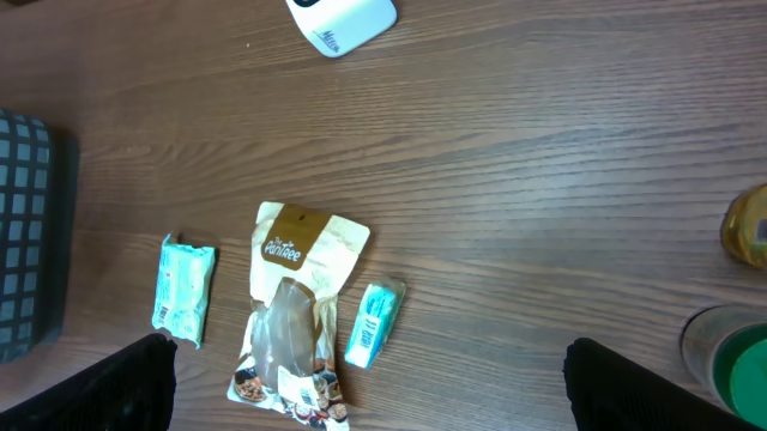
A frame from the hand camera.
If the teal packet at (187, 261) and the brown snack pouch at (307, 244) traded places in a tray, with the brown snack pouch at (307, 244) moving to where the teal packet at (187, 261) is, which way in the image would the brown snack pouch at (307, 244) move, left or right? left
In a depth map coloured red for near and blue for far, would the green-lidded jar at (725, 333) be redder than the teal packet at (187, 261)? yes
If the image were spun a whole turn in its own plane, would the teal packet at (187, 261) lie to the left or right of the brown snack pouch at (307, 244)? left
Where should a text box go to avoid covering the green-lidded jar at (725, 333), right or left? left
